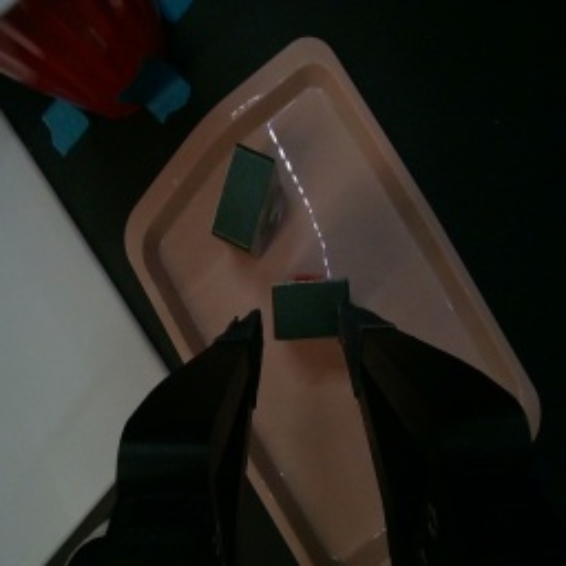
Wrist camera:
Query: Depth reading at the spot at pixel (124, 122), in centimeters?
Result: Approx. 21.2 cm
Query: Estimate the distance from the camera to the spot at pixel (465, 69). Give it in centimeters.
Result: Approx. 20.1 cm
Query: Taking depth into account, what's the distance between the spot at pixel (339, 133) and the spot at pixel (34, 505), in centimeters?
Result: Approx. 24.9 cm
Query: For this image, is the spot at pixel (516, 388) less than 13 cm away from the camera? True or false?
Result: False
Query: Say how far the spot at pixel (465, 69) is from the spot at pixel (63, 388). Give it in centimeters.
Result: Approx. 28.0 cm
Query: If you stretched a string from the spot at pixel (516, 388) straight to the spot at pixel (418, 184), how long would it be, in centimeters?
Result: Approx. 10.0 cm
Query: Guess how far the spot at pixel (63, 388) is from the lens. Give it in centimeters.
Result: Approx. 20.9 cm
